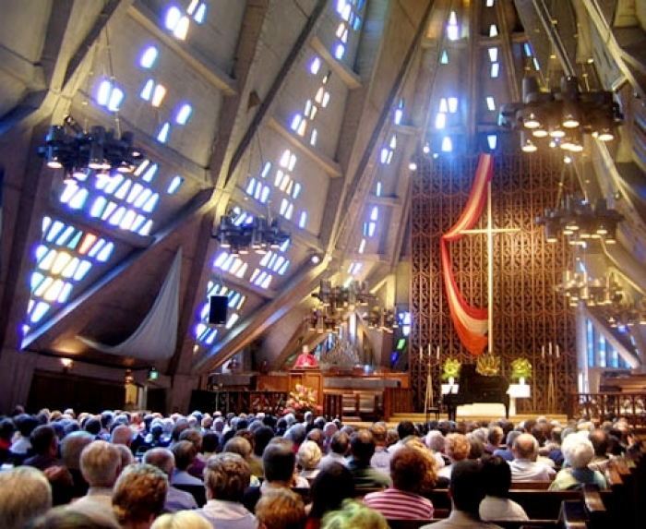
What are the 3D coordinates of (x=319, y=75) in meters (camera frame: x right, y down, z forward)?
(-0.09, -5.10, 24.11)

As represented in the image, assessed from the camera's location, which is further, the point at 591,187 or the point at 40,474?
the point at 591,187

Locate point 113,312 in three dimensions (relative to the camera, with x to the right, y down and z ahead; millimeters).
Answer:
(-5098, 1165, 21703)

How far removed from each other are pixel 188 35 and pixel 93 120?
298 cm

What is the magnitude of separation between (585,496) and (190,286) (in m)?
19.3

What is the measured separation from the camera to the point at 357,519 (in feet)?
8.41

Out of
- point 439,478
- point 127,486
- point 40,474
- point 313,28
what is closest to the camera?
point 40,474

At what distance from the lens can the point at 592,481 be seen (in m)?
6.59

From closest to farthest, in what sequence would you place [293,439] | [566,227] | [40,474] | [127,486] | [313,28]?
[40,474] < [127,486] < [293,439] < [566,227] < [313,28]

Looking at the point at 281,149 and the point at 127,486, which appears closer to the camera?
the point at 127,486

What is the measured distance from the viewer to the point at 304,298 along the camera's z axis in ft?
96.8

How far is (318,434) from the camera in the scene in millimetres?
9461

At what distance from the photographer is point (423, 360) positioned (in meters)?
27.5

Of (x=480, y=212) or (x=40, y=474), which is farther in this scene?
(x=480, y=212)

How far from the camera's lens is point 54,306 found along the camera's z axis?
19.4 metres

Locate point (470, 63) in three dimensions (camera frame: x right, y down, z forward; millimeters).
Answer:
(4967, -6788, 30156)

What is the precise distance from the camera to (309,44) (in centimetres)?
2277

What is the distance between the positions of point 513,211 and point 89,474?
24.0 m

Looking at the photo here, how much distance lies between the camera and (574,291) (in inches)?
896

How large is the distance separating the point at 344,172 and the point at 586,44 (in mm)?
9240

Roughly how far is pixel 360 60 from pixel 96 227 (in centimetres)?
1000

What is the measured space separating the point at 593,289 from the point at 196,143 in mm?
10594

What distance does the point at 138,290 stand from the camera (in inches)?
866
